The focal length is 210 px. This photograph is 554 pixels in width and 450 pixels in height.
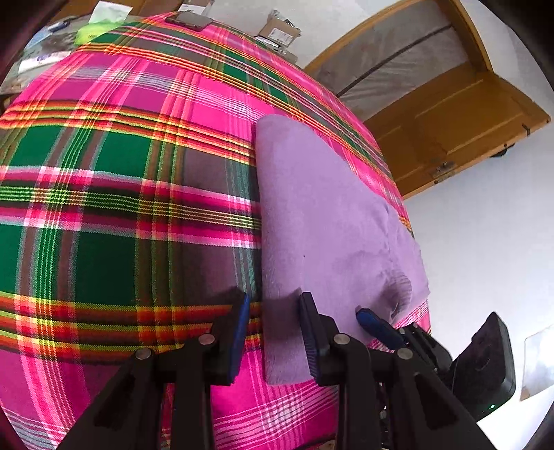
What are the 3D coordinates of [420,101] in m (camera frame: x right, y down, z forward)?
(1.238, -1.189, 1.177)

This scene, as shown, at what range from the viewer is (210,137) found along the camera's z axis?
0.159 m

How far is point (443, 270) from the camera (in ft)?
3.270

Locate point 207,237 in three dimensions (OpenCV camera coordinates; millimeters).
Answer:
(-42, -3, 130)

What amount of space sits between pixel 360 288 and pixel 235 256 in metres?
0.129

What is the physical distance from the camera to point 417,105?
120.1 cm

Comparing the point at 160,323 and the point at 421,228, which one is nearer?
the point at 160,323

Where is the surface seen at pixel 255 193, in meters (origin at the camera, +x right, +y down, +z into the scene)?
(-0.015, -0.040, 0.170)

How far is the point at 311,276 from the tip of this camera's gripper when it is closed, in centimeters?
3.9

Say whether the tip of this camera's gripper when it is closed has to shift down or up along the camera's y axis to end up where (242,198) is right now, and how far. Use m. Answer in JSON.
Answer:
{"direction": "up", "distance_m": 0.069}

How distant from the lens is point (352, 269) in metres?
0.194

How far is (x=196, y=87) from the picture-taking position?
169mm

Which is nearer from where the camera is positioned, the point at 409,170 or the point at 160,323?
the point at 160,323

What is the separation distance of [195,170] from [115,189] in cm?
6.1

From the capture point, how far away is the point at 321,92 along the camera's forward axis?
1.489 feet

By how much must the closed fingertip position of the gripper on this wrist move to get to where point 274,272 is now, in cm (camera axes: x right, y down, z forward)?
(0.1, -1.5, 0.8)

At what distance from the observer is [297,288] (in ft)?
0.463

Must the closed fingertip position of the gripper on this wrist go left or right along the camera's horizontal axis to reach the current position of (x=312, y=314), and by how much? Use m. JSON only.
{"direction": "right", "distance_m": 0.020}

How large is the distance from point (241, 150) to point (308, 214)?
8.3cm

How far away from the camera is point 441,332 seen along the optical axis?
886mm

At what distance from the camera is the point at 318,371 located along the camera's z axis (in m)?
0.069

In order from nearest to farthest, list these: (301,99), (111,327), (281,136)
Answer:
(111,327)
(281,136)
(301,99)

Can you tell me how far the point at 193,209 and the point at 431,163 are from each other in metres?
1.438

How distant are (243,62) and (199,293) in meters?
0.359

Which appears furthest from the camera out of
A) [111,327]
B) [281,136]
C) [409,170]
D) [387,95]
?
[387,95]

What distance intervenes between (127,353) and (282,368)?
95 mm

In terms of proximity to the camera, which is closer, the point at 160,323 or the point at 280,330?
the point at 160,323
